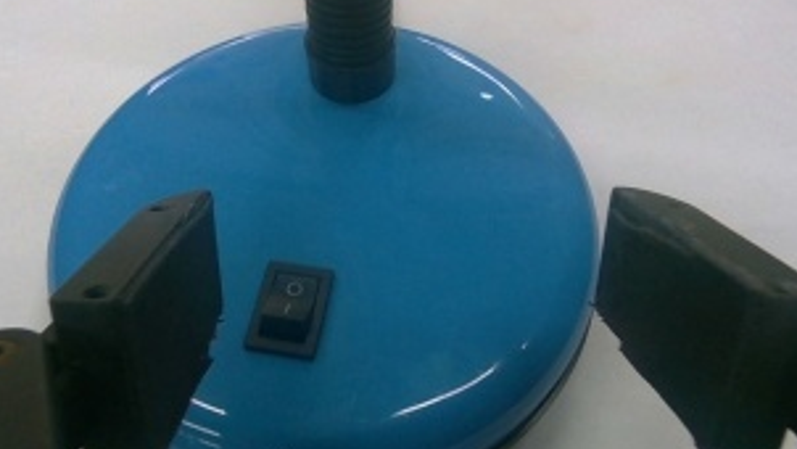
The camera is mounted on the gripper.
The estimate for the length of the black rocker switch located at <286, 326> is 2.0 cm.
The width of the black rocker switch located at <286, 326> is 1.4 cm.
Looking at the black rocker switch located at <286, 326> and the ribbed black gooseneck, the camera sits closer to the black rocker switch.
